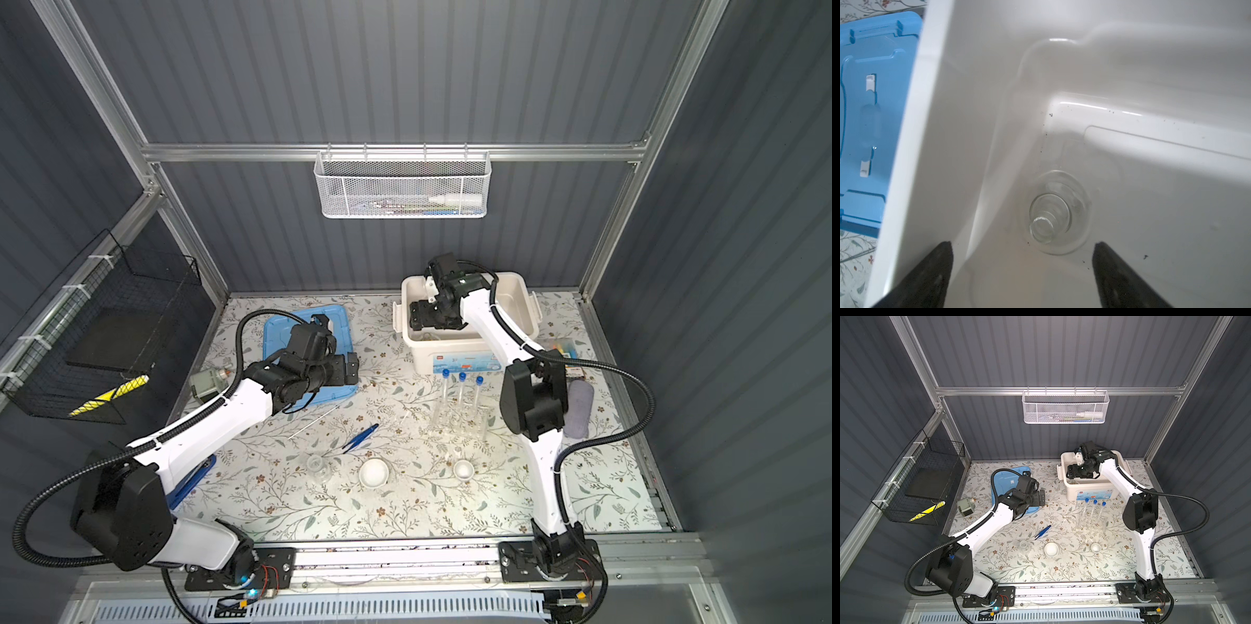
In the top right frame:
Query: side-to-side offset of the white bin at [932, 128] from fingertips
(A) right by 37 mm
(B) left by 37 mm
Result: B
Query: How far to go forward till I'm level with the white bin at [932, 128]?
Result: 11 mm
